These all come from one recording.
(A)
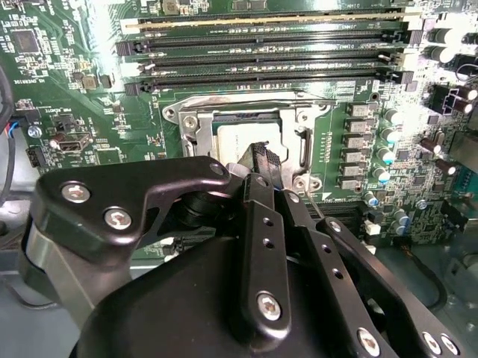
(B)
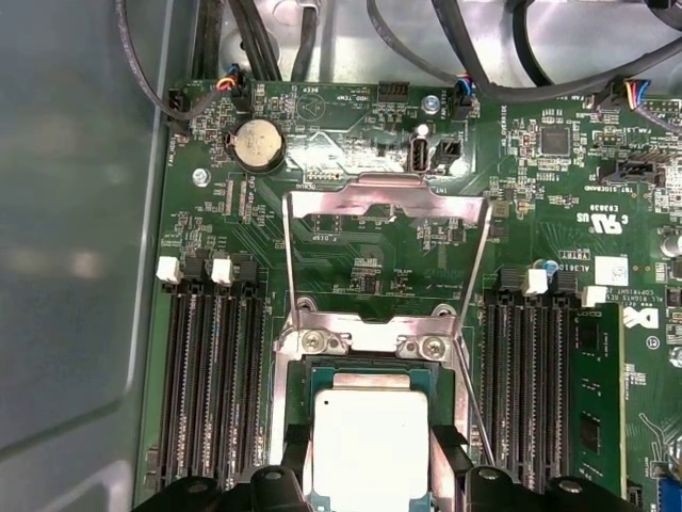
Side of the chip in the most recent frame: right.
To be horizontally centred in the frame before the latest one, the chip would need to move right.
